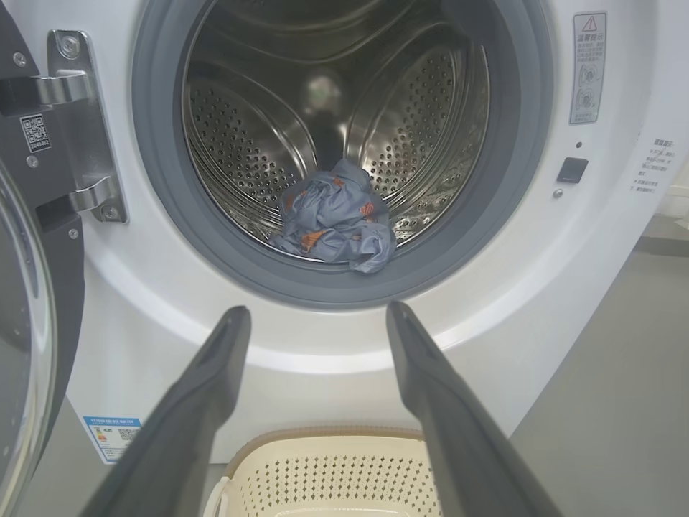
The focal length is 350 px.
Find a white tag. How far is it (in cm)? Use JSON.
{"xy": [35, 133], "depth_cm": 20.0}
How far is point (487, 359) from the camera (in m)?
0.391
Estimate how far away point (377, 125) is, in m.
0.552
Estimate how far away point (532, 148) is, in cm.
28.1
